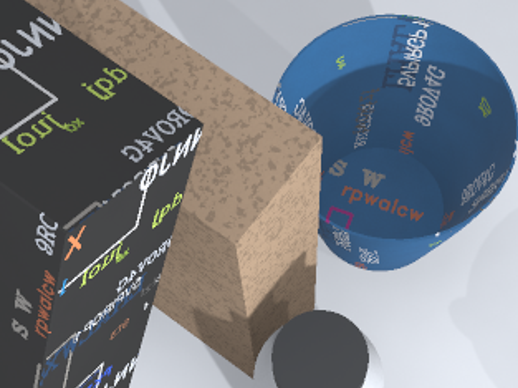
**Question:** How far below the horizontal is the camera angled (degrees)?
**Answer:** About 69°.

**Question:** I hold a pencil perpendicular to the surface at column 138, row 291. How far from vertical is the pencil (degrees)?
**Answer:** About 90°.

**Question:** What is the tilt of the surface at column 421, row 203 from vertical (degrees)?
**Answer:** About 90°.

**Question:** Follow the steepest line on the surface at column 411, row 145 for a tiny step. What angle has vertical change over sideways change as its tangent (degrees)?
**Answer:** About 77°.

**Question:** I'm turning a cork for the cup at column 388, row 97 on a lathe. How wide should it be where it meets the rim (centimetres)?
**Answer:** About 8.4 centimeters.

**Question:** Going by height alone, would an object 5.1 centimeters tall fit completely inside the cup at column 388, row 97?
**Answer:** Yes.

